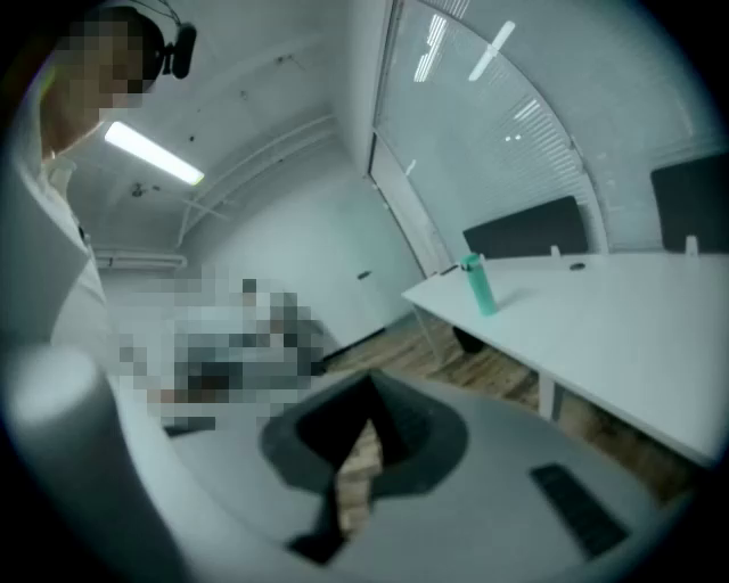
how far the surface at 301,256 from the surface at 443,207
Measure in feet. 7
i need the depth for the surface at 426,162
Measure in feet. 4
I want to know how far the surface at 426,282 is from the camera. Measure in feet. 5
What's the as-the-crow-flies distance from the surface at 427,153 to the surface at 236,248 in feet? 11
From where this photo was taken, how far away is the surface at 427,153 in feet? 3
